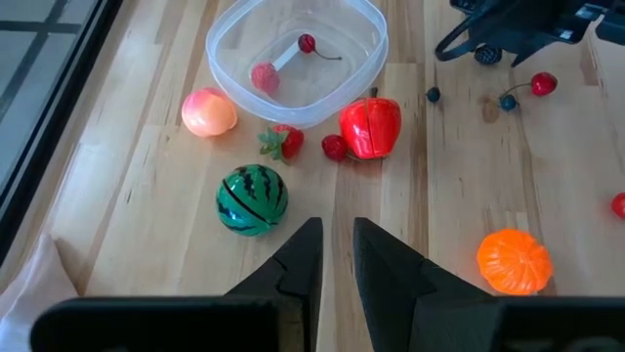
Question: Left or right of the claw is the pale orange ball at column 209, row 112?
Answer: left

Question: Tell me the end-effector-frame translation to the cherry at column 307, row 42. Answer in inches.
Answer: left: 0.8 in, up: 3.1 in, forward: 11.7 in

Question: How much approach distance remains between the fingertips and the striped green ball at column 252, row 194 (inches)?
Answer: 5.3 in

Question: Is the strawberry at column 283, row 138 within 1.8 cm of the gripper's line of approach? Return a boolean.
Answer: false

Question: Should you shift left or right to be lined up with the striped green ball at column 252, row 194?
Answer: left

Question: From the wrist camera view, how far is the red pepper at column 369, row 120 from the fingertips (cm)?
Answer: 19.0 cm

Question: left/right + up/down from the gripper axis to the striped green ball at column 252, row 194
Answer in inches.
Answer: left: 2.4 in, down: 1.6 in

